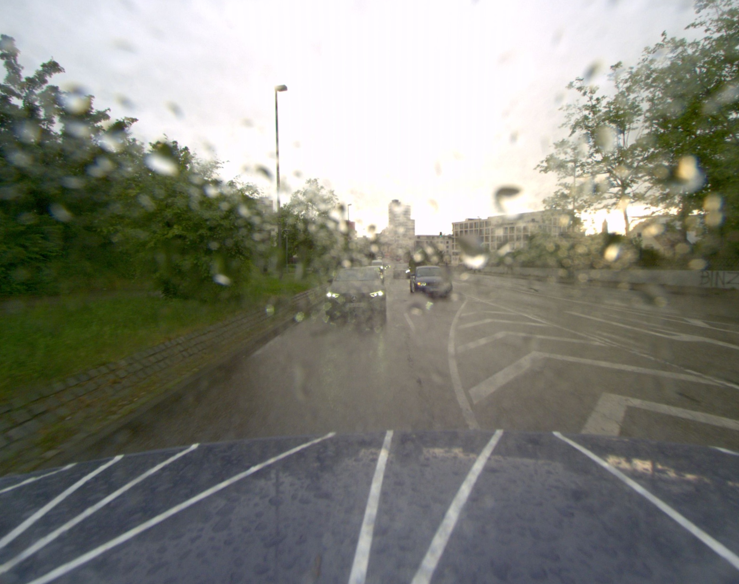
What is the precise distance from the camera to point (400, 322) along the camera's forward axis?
9408 millimetres

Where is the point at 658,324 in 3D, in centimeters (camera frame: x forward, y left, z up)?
(787, -738, -82)

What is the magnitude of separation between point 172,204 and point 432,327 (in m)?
6.75

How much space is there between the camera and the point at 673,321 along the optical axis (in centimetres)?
818

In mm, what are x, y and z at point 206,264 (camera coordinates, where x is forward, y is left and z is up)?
(7293, 3522, 625)

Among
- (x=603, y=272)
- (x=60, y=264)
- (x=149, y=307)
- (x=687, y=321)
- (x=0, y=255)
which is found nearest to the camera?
(x=149, y=307)

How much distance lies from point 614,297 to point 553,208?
497 inches

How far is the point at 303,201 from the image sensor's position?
49.7 metres

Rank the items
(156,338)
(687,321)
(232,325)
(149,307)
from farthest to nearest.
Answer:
(687,321) > (232,325) > (149,307) > (156,338)

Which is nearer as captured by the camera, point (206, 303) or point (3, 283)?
point (206, 303)

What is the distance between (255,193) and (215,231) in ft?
5.26

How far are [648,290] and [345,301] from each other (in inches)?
661

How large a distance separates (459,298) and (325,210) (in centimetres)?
4230

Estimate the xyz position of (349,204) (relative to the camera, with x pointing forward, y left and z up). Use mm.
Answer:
(46185, 2776, 12613)

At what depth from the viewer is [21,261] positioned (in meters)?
9.85

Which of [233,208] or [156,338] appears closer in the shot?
[156,338]

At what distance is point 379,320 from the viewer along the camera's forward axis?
9859mm

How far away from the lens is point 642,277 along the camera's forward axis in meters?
19.3

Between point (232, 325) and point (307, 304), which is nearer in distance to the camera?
point (232, 325)

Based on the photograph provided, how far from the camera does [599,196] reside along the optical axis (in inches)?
789

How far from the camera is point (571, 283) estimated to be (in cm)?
2319

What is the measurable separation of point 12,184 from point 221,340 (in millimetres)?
9635

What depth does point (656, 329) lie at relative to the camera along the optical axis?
24.5 feet
